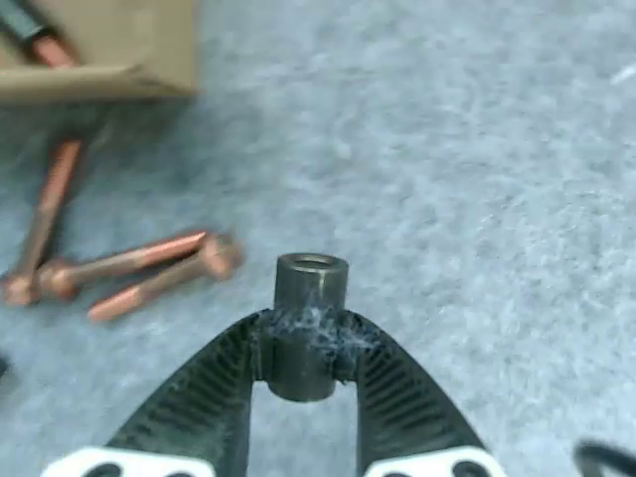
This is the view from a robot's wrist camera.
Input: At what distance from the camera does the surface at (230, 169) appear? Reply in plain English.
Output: 18.2 centimetres, roughly.
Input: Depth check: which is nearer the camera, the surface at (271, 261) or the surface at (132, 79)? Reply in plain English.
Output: Pretty sure it's the surface at (132, 79).
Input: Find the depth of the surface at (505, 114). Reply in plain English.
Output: The surface at (505, 114) sits about 16.9 centimetres away.
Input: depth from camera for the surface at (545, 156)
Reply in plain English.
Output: Looks like 17.1 centimetres.
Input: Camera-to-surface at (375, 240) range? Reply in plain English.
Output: 18.3 centimetres, roughly.
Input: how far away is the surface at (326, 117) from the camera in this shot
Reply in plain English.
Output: It's 17.4 centimetres away.
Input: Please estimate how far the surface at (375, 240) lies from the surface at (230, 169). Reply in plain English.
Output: They're about 6.6 centimetres apart.
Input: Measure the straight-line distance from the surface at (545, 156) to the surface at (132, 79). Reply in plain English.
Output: About 14.5 centimetres apart.
